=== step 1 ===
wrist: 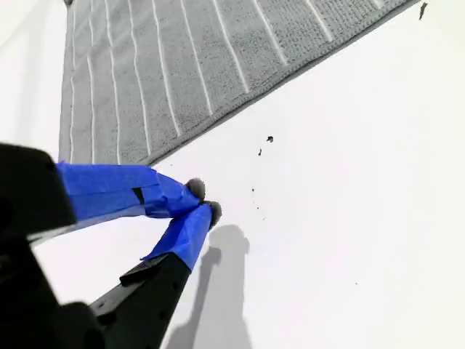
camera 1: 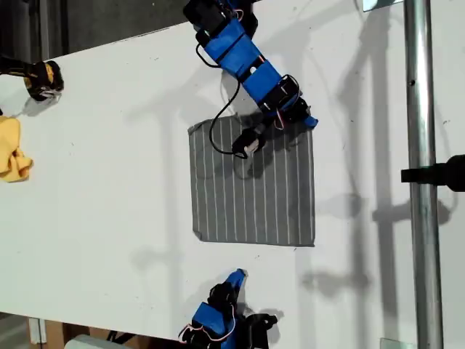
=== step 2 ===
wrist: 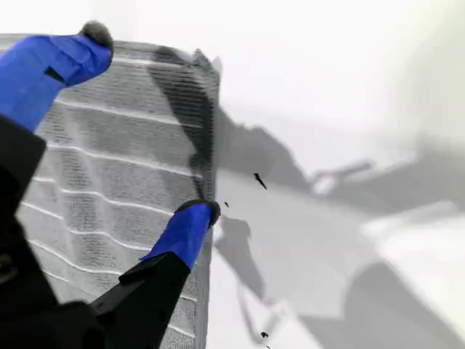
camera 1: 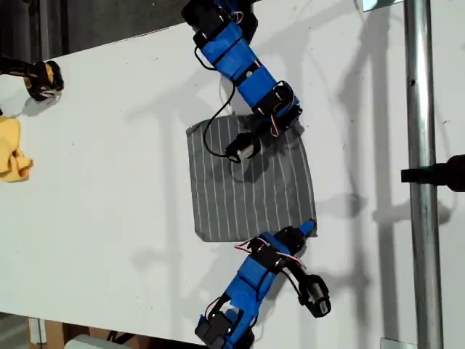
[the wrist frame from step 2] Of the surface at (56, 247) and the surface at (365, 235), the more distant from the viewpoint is the surface at (56, 247).
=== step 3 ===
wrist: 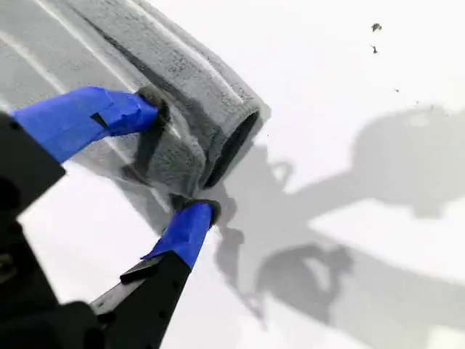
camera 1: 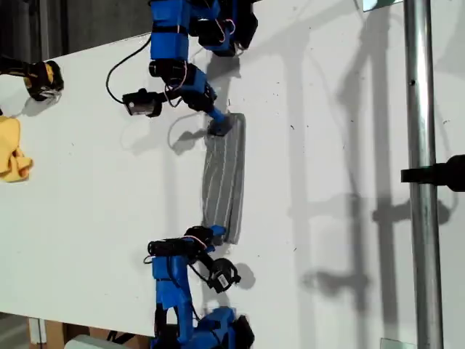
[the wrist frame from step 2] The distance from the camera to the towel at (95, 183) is 0.17m.
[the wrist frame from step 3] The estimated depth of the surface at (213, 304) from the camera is 0.20m.
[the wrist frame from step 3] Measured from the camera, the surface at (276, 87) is 0.16m away.
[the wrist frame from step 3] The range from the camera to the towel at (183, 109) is 0.16m.
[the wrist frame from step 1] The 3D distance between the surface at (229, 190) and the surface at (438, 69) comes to 0.10m.
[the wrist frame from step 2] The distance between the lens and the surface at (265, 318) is 0.18m.
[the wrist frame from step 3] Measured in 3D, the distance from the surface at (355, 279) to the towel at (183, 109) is 0.12m.
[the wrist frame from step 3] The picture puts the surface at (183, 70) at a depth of 0.16m.
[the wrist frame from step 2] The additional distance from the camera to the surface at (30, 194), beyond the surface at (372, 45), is 0.08m.
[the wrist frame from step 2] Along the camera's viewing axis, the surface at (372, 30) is 0.11m out.
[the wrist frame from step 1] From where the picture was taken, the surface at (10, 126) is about 0.38m away.
